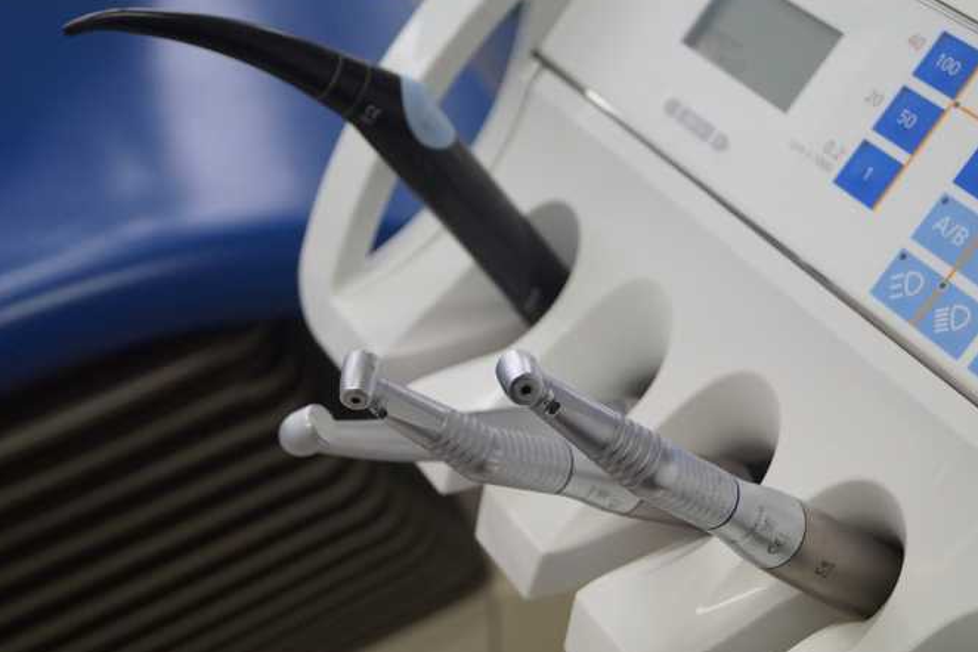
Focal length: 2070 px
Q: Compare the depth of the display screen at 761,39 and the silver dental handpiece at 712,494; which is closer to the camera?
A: the silver dental handpiece
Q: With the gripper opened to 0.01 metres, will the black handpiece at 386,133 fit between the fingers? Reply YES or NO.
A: NO
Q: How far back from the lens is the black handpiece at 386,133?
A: ~0.643 metres
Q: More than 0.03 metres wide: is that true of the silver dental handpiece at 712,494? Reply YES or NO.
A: NO
